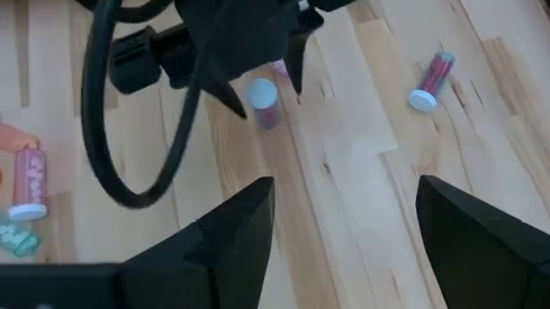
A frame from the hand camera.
Looking down the gripper's axis, how far ahead of the tips is the pink bottle @ [29, 208], in metres?
Answer: 0.176
How far must the end effector travel sideways and vertically to aim directly at the pink bottle @ [29, 208], in metres?
Answer: left: 0.261 / down: 0.120
